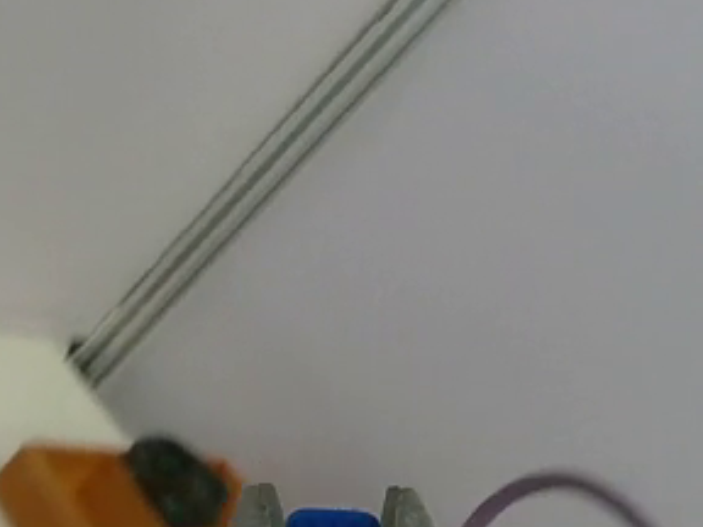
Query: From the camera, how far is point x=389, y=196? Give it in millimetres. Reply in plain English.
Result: 885 millimetres from the camera.
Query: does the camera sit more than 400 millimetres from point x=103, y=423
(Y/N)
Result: Y
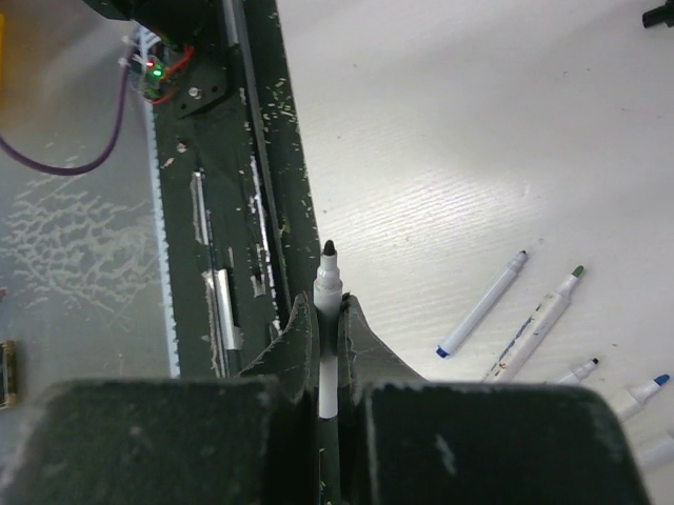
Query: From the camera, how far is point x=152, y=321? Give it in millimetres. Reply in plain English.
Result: 392 millimetres from the camera.
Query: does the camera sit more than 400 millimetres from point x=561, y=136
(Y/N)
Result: N
